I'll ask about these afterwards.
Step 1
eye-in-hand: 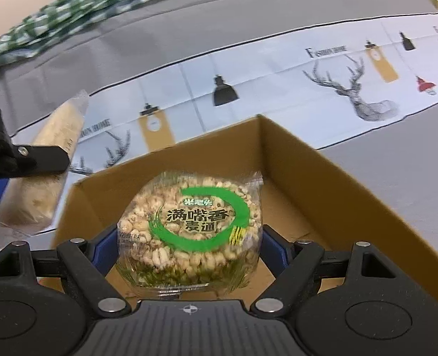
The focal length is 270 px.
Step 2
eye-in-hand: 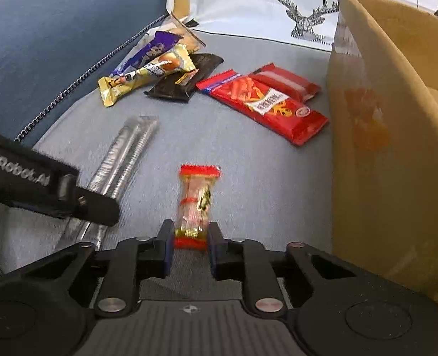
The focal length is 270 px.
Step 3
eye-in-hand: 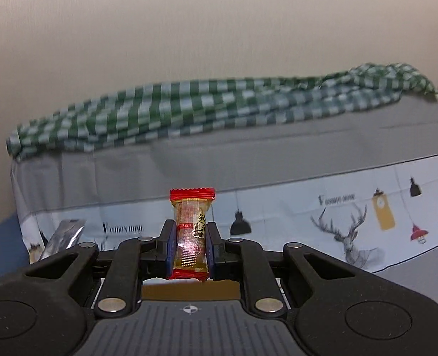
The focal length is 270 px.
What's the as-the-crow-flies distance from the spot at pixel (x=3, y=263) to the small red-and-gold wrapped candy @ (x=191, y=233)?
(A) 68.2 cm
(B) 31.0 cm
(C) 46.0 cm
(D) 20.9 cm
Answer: (A) 68.2 cm
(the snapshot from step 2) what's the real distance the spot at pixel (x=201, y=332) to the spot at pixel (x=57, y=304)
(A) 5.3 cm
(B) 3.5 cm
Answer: (B) 3.5 cm
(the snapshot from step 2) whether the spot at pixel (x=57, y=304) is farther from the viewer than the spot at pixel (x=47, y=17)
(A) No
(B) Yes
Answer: (A) No
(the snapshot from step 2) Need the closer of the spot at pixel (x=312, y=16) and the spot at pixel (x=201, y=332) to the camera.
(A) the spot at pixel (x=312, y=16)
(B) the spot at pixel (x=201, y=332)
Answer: (B) the spot at pixel (x=201, y=332)
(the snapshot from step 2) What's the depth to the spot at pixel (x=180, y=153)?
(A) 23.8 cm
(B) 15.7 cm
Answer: (A) 23.8 cm
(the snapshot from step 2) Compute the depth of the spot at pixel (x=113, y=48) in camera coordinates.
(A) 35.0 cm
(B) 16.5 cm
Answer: (A) 35.0 cm
